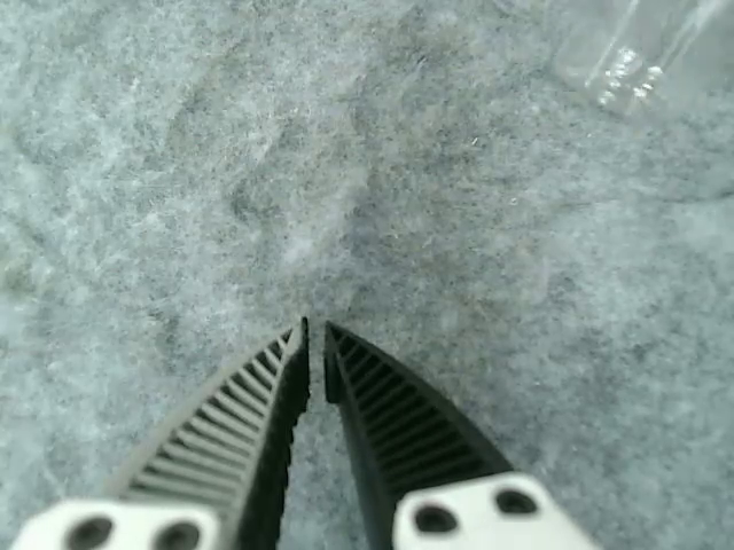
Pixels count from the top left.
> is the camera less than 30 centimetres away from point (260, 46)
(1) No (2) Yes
2
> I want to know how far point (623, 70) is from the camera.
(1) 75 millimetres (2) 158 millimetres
2
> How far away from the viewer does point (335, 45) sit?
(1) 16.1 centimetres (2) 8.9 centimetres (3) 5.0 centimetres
1
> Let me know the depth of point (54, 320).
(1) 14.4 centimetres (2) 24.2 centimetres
1
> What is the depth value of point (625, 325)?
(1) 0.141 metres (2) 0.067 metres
1
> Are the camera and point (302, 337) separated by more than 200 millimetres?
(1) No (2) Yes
1
